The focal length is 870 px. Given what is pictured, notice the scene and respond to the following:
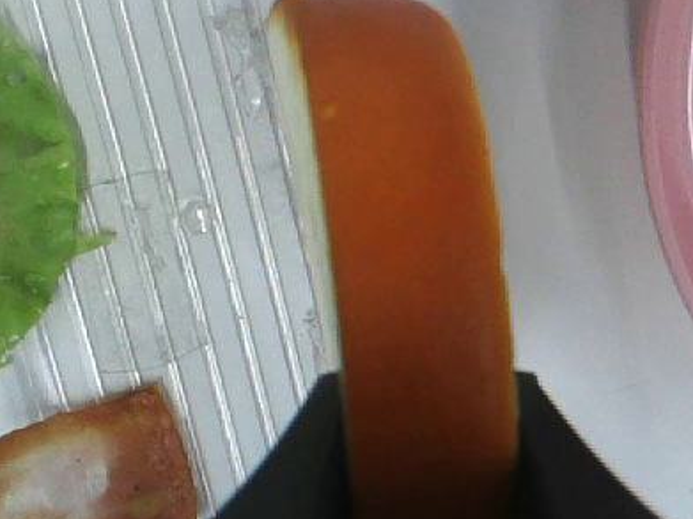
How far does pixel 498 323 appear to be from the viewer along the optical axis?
90mm

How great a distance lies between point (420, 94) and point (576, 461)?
4.2cm

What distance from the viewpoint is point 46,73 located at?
230 mm

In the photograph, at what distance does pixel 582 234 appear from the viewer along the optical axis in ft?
0.717

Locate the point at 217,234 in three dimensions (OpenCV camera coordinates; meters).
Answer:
(-0.034, -0.007, 0.234)

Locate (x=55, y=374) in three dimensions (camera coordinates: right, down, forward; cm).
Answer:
(-7.9, 3.1, 25.0)

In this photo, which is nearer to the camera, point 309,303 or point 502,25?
point 502,25

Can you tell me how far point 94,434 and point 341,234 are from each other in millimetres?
178

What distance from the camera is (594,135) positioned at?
21.2cm

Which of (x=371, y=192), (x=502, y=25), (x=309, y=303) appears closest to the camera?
(x=371, y=192)

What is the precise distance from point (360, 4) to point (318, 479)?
53 millimetres

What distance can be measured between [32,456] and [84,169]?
0.077 meters

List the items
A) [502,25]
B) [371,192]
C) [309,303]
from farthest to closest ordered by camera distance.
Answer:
1. [309,303]
2. [502,25]
3. [371,192]

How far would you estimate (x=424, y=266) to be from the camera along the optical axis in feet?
0.288

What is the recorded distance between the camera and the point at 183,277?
23.8cm

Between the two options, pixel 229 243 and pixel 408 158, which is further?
pixel 229 243

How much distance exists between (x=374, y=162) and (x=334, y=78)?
0.010m

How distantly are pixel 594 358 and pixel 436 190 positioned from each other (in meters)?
0.152

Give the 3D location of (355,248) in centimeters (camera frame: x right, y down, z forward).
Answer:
(0.1, -0.1, 8.8)

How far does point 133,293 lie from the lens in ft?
0.792

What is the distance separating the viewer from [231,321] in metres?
0.239

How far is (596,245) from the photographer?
8.61 inches
